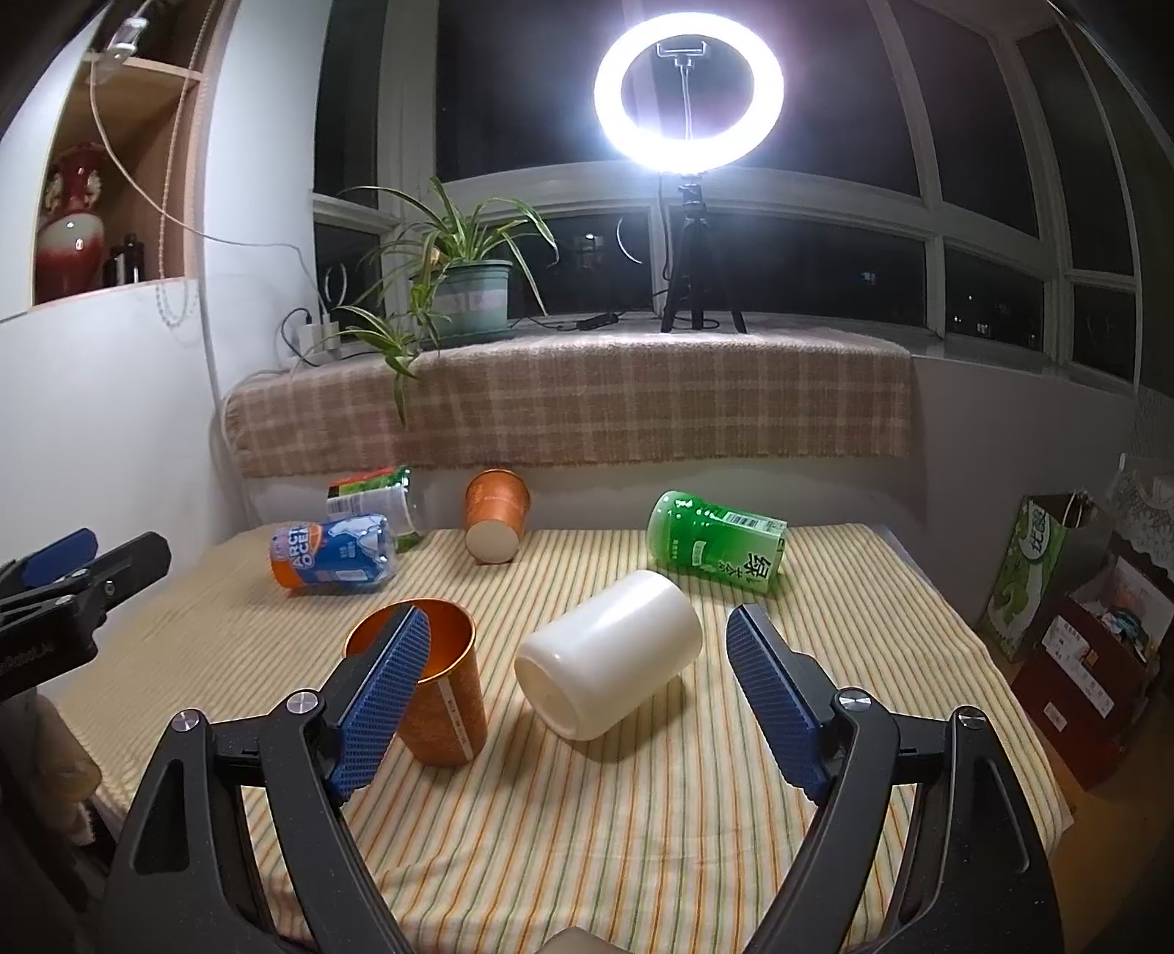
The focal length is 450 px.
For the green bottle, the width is 6 centimetres.
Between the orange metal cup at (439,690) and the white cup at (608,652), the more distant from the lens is the white cup.
